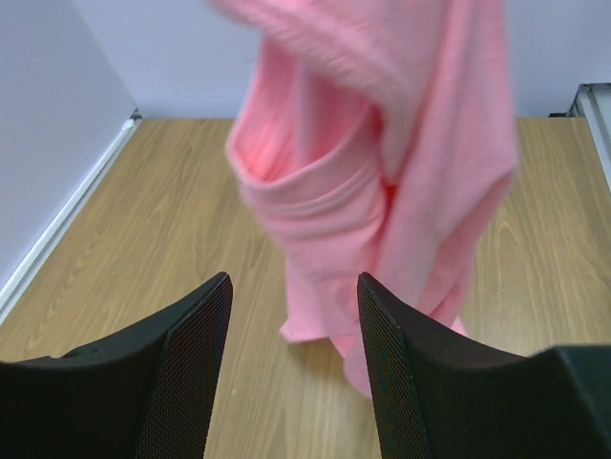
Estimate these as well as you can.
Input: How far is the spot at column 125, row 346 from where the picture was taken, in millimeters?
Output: The z-distance from the camera to the spot at column 125, row 346 is 76 mm.
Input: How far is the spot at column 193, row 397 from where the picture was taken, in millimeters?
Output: The z-distance from the camera to the spot at column 193, row 397 is 100 mm.
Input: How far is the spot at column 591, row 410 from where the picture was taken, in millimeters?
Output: The z-distance from the camera to the spot at column 591, row 410 is 32 mm.
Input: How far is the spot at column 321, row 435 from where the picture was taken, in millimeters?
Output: The z-distance from the camera to the spot at column 321, row 435 is 329 mm.
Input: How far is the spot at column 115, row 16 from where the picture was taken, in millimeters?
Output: The z-distance from the camera to the spot at column 115, row 16 is 568 mm.
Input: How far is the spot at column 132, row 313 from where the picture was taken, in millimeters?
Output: The z-distance from the camera to the spot at column 132, row 313 is 437 mm.
